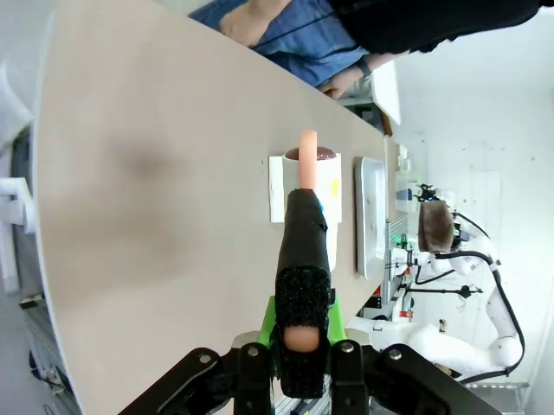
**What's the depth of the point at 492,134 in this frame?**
3224 millimetres

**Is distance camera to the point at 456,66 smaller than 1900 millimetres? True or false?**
false

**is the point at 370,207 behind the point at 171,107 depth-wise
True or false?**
true

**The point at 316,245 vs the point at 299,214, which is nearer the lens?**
the point at 316,245

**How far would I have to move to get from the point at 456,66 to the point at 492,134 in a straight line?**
971 millimetres

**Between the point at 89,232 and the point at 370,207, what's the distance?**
910 millimetres

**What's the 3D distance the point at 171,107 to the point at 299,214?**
240 millimetres

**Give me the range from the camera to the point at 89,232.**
233 millimetres

